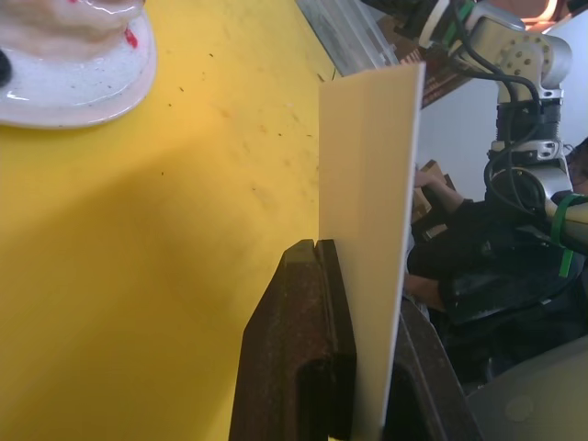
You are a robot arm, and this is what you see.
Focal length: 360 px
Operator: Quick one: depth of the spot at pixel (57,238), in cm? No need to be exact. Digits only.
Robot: 10
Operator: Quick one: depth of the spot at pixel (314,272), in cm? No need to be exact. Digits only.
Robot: 7
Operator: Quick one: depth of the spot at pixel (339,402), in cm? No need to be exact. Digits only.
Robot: 6
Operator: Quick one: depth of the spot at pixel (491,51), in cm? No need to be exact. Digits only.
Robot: 36
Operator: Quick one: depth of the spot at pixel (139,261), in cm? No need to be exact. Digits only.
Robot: 12
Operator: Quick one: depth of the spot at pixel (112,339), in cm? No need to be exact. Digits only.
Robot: 10
